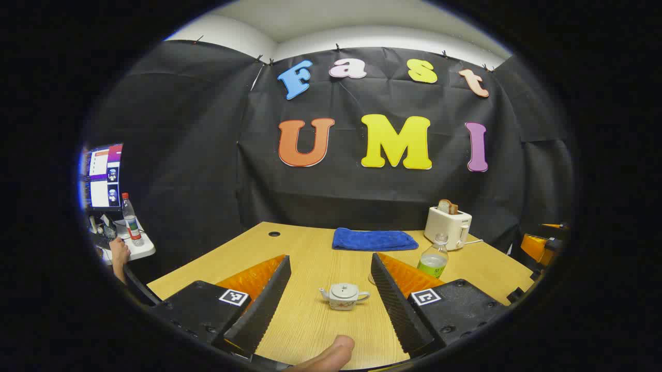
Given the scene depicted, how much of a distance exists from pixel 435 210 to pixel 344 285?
0.539m

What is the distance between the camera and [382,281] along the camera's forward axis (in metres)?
0.103

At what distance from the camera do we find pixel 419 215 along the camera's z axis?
704 millimetres

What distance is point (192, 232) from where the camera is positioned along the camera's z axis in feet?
1.951

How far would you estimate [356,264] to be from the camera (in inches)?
18.28

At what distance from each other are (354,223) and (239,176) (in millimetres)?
708

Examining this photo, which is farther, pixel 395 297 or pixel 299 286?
pixel 299 286

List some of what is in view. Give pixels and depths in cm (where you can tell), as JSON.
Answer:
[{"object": "wooden table", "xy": [310, 330]}, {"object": "white toaster", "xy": [449, 226], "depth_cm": 47.8}, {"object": "folded blue towel", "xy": [374, 239], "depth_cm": 61.0}, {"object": "small white teapot", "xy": [344, 297], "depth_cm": 23.9}, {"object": "monitor", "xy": [101, 175]}, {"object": "clear water bottle", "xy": [433, 258]}]

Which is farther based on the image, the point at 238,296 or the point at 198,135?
the point at 198,135

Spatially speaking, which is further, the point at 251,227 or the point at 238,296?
the point at 251,227

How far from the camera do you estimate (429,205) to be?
0.684m

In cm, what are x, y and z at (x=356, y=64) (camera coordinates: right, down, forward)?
(16.2, -89.4, 75.4)

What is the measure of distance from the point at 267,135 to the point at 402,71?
0.930 metres

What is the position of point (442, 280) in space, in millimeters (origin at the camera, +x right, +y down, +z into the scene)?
(314, 291, 317)

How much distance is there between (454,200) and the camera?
647mm

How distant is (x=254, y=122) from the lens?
0.852 meters

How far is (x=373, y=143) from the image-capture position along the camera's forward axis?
29.02 inches

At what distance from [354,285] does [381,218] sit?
0.513 metres
